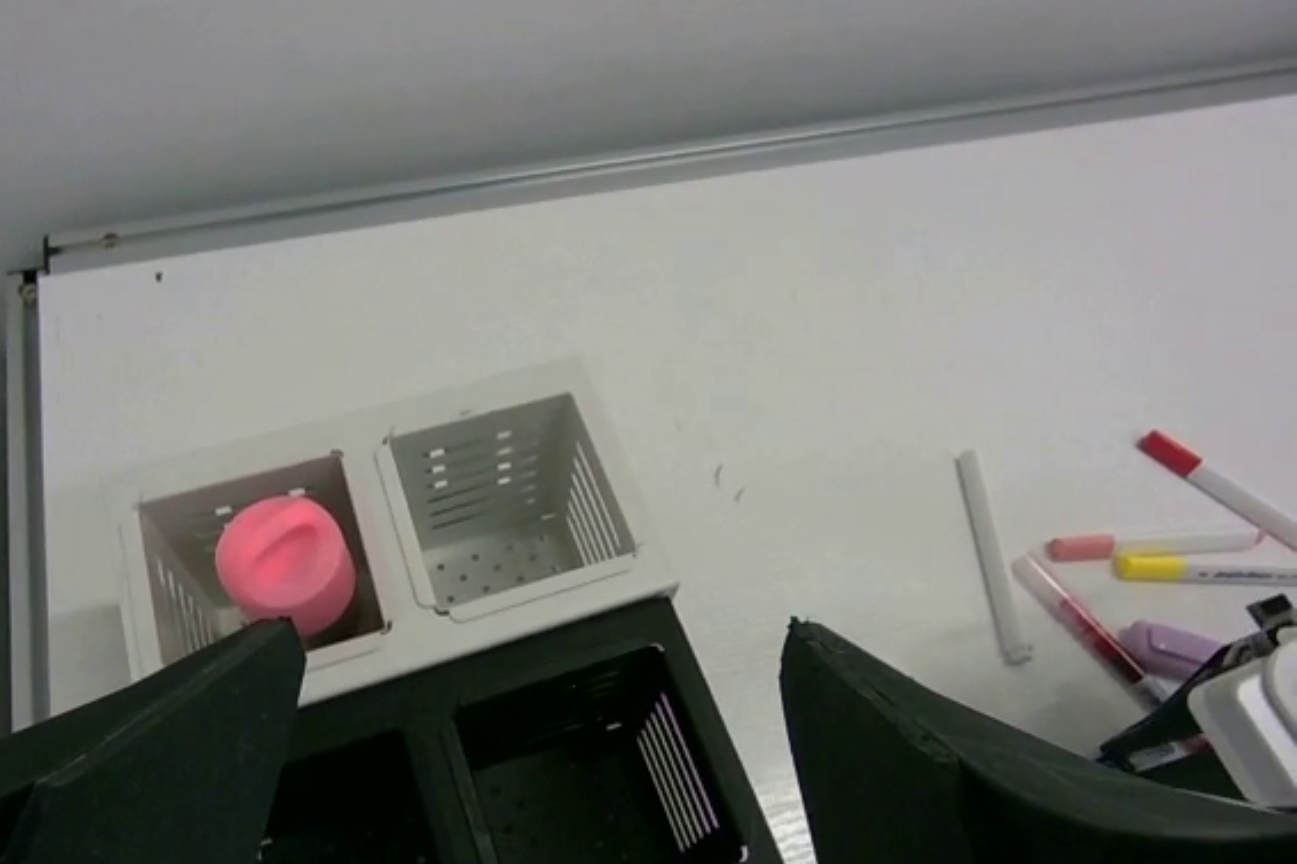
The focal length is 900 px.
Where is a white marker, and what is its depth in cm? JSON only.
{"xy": [968, 468], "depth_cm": 50.6}
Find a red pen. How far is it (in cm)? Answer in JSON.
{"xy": [1039, 583], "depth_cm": 47.7}
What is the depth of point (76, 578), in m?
0.444
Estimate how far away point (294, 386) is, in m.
0.502
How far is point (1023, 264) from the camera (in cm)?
58.1
